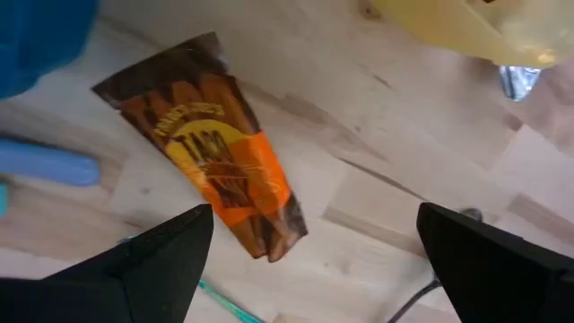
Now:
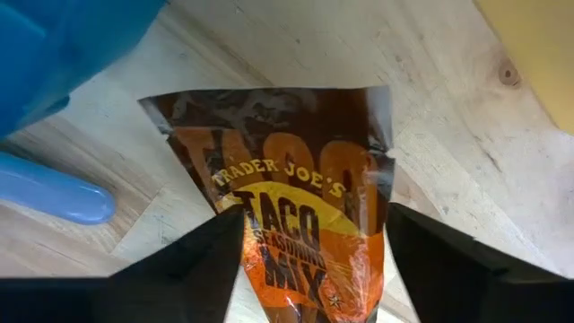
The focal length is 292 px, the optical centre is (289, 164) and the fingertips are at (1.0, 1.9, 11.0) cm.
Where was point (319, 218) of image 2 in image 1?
[223, 136]
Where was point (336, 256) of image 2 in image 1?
[244, 161]
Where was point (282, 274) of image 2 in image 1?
[232, 196]
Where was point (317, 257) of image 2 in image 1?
[237, 168]
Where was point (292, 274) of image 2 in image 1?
[235, 192]
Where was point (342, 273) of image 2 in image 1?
[253, 173]
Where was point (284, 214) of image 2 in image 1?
[208, 144]
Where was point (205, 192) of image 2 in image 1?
[157, 145]
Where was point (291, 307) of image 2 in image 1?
[245, 219]
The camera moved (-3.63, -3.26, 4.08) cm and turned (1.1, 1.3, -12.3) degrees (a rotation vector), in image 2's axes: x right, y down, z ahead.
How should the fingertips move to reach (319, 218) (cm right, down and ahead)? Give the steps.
Same point in image 1: (223, 136)
Lens distortion: small
Without the rotation = (223, 136) rotated by (-1.1, -1.3, 12.3) degrees = (223, 127)
Parallax in x = 223 - 319 = -96 px
Pixels from centre = 223 - 289 = -66 px
Depth = (focal length * move right - pixels from centre * move ahead) / parallax = (292 * (-3.63) - (-66) * 4.08) / (-96) = (-1059.96 - (-269.28)) / (-96) = -790.68 / (-96) = 8.2 cm
Right of the camera = (x - centre x) * depth / focal length = (319 - 289) * 8.2 / 292 = 0.8 cm
Down from the camera = (y - centre y) * depth / focal length = (218 - 164) * 8.2 / 292 = 1.5 cm
Offset = (right, down, depth) - fingertips = (0.8, 1.5, 8.2) - (1.0, 1.9, 11.0) = (-0.2, -0.4, -2.8) cm
If I closed now, would that point be between the fingertips? maybe
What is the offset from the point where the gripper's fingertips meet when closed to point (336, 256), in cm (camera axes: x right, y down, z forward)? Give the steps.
Same point in image 1: (244, 161)
Lens distortion: small
Without the rotation = (244, 161) rotated by (-1.1, -1.3, 12.3) degrees = (238, 156)
Parallax in y = 156 - 256 = -100 px
Pixels from centre = 156 - 164 = -8 px
Depth = (focal length * move down - pixels from centre * move ahead) / parallax = (292 * (-3.26) - (-8) * 4.08) / (-100) = (-951.92 - (-32.64)) / (-100) = -919.28 / (-100) = 9.2 cm
Right of the camera = (x - centre x) * depth / focal length = (336 - 289) * 9.2 / 292 = 1.5 cm
Down from the camera = (y - centre y) * depth / focal length = (256 - 164) * 9.2 / 292 = 2.9 cm
Offset = (right, down, depth) - fingertips = (1.5, 2.9, 9.2) - (1.0, 1.9, 11.0) = (0.5, 1.0, -1.8) cm
If I closed now, would that point be between the fingertips? yes
